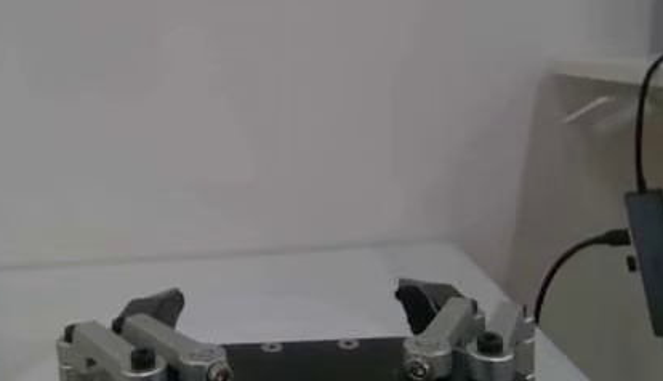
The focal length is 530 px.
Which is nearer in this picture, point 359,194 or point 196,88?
point 196,88

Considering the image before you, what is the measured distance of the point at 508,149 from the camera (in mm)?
666

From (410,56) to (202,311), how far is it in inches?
14.18

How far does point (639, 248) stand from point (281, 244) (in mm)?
368

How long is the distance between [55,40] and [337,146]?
1.113ft

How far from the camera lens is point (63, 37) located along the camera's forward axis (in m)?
0.539

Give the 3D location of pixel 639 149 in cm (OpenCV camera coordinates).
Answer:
(25.1, -3.4, 46.7)

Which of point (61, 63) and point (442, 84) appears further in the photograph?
point (442, 84)

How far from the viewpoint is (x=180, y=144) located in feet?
1.961

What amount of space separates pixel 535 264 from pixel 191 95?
47.5cm

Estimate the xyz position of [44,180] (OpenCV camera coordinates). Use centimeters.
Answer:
(-33.9, -1.2, 58.3)

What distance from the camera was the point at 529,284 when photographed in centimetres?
71.0

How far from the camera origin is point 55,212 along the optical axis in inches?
23.50

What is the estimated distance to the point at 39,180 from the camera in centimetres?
58.2

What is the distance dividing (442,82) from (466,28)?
65 mm

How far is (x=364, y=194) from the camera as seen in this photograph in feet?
2.149

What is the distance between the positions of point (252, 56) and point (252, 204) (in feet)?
0.573

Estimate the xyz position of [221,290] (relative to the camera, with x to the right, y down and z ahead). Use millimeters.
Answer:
(-119, 107, 560)

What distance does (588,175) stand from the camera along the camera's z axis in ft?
2.106

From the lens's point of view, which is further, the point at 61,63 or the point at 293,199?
the point at 293,199

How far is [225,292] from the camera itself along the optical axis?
55.7 cm
